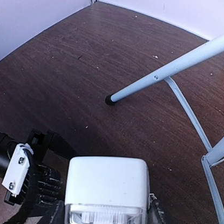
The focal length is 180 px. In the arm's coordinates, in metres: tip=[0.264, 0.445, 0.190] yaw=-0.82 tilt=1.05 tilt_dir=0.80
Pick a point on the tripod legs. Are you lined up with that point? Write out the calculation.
Tripod legs: at (188, 60)
Spot straight below the gripper: (106, 208)
Gap right in the picture ~ 0.078 m
Gap up in the picture ~ 0.116 m
Picture right, in the arm's axes = (cos(yaw), sin(yaw)) = (cos(-0.82), sin(-0.82)) = (0.682, -0.731)
Picture up, in the arm's axes = (-sin(yaw), cos(yaw)) = (0.731, 0.682)
Move = gap right * picture right + gap up * picture up = 0.078 * (0.682, -0.731) + 0.116 * (0.731, 0.682) = (0.138, 0.022) m
New position = tip + move = (0.264, 0.445) + (0.138, 0.022) = (0.402, 0.467) m
Length of the move = sqrt(0.138**2 + 0.022**2) = 0.140 m
Lined up (within 0.02 m)? 0.140 >= 0.02, so no
